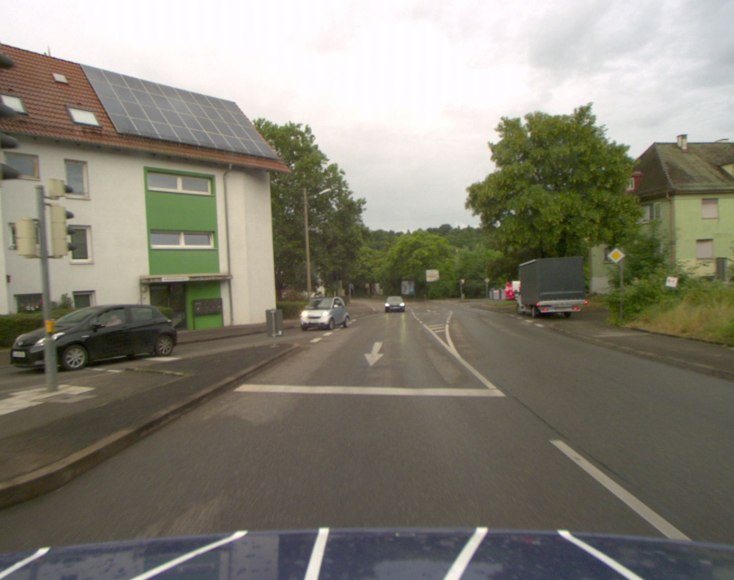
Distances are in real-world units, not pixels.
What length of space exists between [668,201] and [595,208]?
29.5 ft

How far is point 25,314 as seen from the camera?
1692 centimetres

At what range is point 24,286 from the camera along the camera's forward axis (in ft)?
55.6

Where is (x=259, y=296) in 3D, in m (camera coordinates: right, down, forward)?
(-6.19, 0.40, 25.66)

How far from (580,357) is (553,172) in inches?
980

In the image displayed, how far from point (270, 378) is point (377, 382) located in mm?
2088

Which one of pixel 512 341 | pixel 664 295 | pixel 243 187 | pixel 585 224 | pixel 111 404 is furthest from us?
pixel 585 224

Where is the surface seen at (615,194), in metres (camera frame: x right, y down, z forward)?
(15.29, -5.93, 31.09)

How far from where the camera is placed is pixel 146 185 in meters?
20.6

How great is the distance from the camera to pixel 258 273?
25.6m

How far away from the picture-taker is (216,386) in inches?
297

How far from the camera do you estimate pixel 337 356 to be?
12.3 m

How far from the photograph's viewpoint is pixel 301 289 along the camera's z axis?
3766cm

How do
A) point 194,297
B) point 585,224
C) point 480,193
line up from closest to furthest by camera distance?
point 194,297 → point 585,224 → point 480,193

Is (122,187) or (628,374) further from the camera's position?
(122,187)

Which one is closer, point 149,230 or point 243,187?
point 149,230

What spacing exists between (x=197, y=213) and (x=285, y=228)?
16.6 metres

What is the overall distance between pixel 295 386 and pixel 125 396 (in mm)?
2834

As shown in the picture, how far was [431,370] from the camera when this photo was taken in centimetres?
991

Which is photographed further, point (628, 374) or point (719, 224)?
point (719, 224)

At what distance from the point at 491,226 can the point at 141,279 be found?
23683 mm

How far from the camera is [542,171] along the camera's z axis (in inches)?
1329

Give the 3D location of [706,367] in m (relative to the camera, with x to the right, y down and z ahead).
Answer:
(6.32, 1.48, 9.50)
